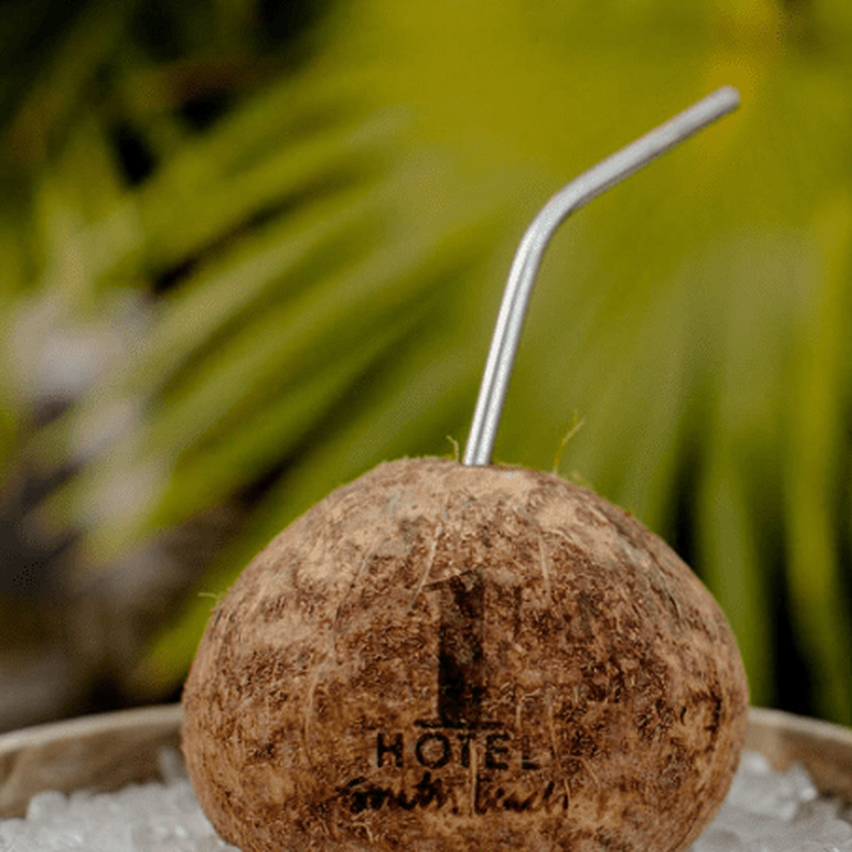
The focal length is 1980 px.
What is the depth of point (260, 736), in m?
0.441
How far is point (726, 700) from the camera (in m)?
0.464
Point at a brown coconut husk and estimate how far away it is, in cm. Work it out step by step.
Position in the image: (465, 691)
Edge pixels: (189, 691), (741, 685)
Size in pixels = sqrt((741 - 189)^2 + (691 - 685)^2) = 552 px
Physical size ≈ 12.4 cm
Depth = focal length * physical size / size in pixels = 1980 * 12.4 / 552 = 44.5 cm
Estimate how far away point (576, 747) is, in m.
0.436
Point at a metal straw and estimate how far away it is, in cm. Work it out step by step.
Position in the image: (540, 241)
Edge pixels: (465, 459), (725, 87)
Size in pixels = sqrt((725 - 465)^2 + (459 - 87)^2) = 454 px
Physical size ≈ 11.1 cm
Depth = focal length * physical size / size in pixels = 1980 * 11.1 / 454 = 48.4 cm
